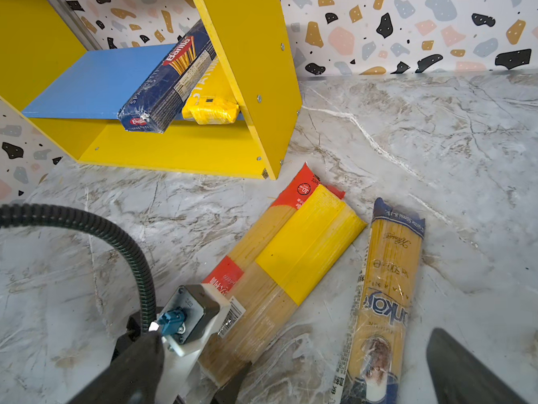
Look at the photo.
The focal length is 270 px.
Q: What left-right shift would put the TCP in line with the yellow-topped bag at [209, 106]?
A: Left 4.2in.
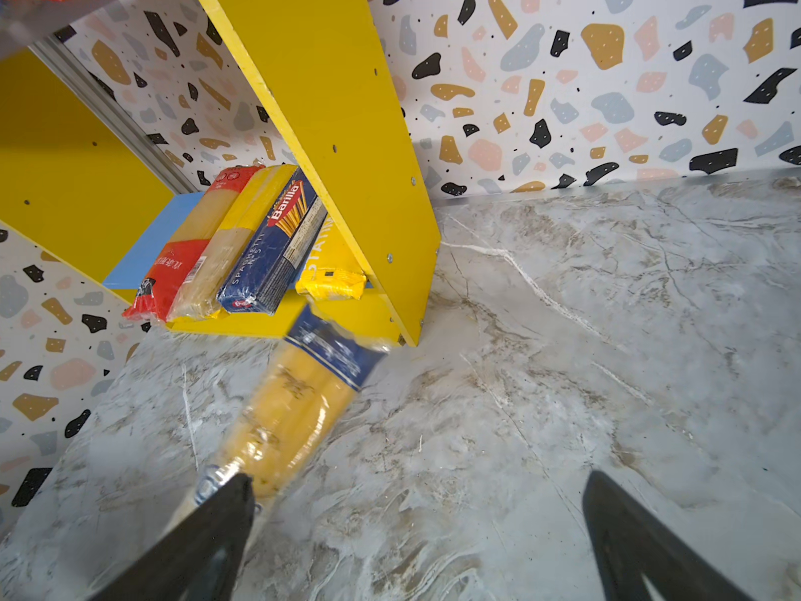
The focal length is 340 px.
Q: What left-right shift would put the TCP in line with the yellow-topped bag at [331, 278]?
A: Left 3.4in.
